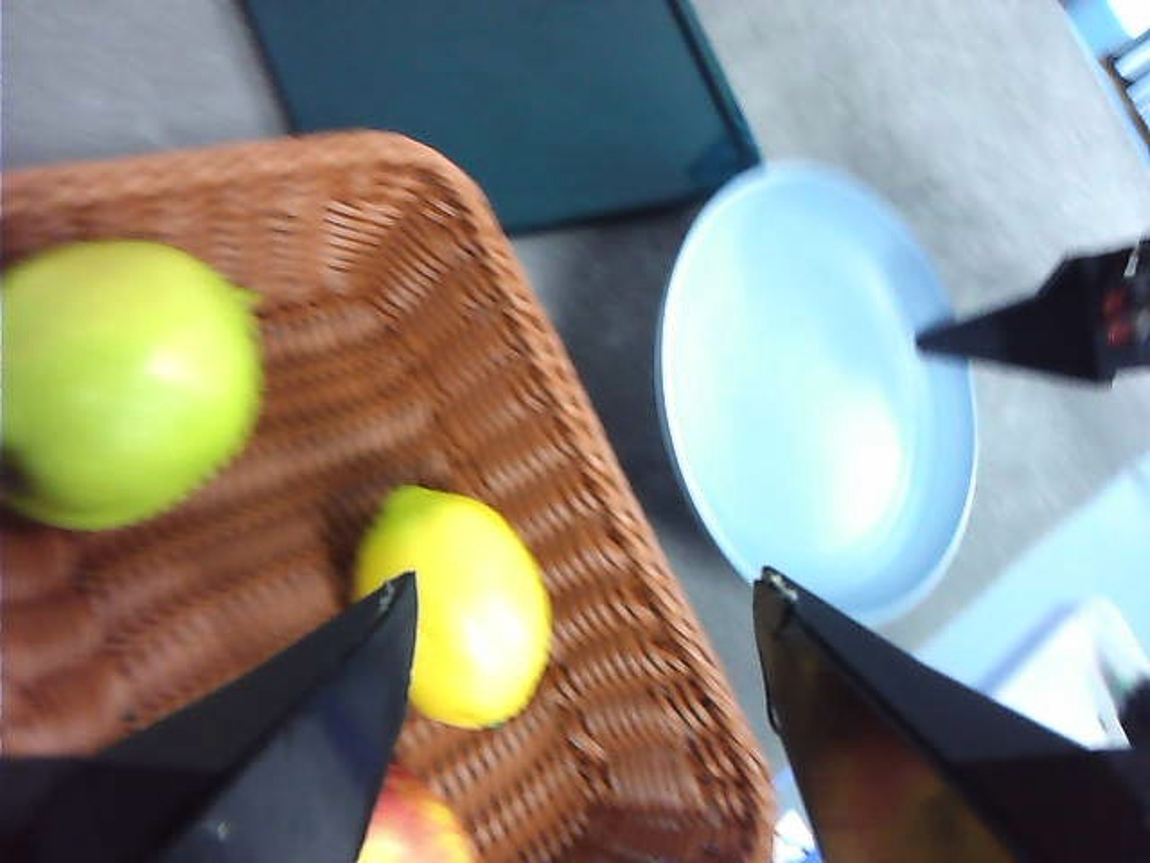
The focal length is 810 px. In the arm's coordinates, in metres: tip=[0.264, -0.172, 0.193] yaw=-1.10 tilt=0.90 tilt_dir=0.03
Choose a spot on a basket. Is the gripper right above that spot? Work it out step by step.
Basket: pixel (595, 540)
Going straight down, the gripper lands at: (338, 711)
Gap right in the image: about 0.074 m
Gap up in the image: about 0.058 m
Image right, in the arm's axes = (cos(yaw), sin(yaw)) = (cos(-1.10), sin(-1.10)) = (0.454, -0.891)
Image up, in the arm's axes = (-sin(yaw), cos(yaw)) = (0.891, 0.454)
Move = gap right * image right + gap up * image up = 0.074 * (0.454, -0.891) + 0.058 * (0.891, 0.454) = (0.085, -0.040) m
Target = tip + move = (0.264, -0.172) + (0.085, -0.040) = (0.349, -0.212) m
Length of the move = sqrt(0.085^2 + (-0.040)^2) = 0.094 m
Lined up (within 0.02 m)? 0.094 >= 0.02, so no
